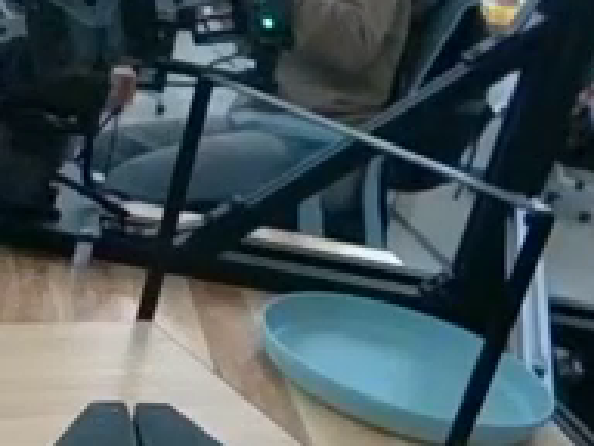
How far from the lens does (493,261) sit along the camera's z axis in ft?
2.72

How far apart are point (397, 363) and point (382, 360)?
1.4cm

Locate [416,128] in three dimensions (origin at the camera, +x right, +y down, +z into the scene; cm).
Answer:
(8.4, -7.0, 80.5)

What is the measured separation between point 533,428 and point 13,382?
33.6 cm

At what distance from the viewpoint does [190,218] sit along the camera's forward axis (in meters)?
0.82

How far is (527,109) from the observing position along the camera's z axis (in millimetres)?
805

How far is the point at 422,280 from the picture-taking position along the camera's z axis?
0.87 metres

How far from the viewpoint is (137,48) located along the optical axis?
0.59m

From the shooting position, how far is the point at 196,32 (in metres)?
0.60

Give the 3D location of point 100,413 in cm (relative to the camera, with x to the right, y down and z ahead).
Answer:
(-2.0, 1.9, 9.9)

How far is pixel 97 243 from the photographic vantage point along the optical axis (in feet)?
2.45

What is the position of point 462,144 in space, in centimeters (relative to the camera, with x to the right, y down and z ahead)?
(12.1, -6.0, 83.4)

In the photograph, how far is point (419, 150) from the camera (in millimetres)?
819

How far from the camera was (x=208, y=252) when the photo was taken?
0.78 meters
